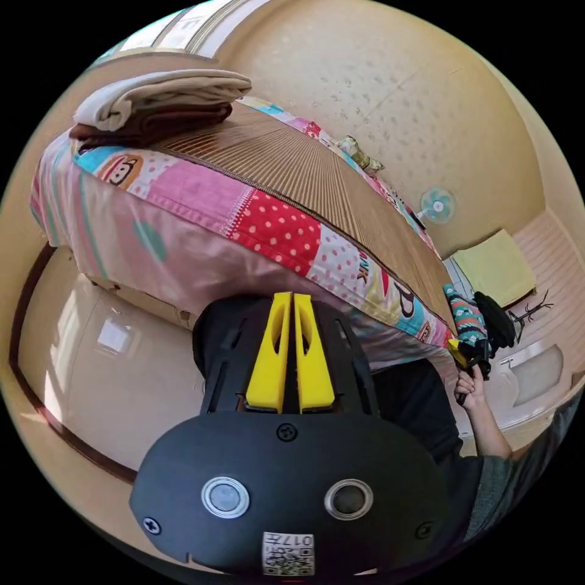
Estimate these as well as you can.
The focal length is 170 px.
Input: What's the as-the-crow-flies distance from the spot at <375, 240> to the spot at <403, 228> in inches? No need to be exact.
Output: 30
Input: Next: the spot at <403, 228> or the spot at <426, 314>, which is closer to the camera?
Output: spot at <426, 314>
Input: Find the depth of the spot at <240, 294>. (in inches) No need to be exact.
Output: 14
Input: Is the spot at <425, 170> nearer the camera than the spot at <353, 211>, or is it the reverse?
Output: spot at <353, 211>
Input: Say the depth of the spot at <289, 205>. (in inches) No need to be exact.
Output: 12
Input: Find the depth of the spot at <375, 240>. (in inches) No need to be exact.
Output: 20
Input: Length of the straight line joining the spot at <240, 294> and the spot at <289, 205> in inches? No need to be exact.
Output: 8
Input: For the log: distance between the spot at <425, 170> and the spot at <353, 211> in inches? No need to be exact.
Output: 93
